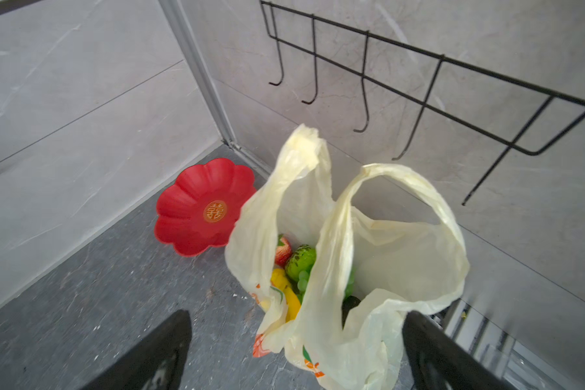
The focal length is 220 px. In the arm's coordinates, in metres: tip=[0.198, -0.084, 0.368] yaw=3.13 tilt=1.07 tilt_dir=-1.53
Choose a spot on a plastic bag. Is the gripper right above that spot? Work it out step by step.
Plastic bag: at (408, 260)
Going straight down, the gripper lands at: (316, 345)
Error right in the image ≈ 0.126 m
Error up in the image ≈ 0.078 m
Image right, in the arm's axes = (cos(yaw), sin(yaw)) = (cos(3.13), sin(3.13)) = (-1.000, 0.012)
Image up, in the arm's axes = (-sin(yaw), cos(yaw)) = (-0.012, -1.000)
Move = error right · image right + error up · image up = 0.126 · (-1.000, 0.012) + 0.078 · (-0.012, -1.000) = (-0.127, -0.076) m
Target = tip + move = (0.198, -0.084) + (-0.127, -0.076) = (0.071, -0.160) m
Length of the move = √((-0.127)² + (-0.076)²) = 0.148 m
Lined up (within 0.02 m)? 0.148 ≥ 0.02, so no
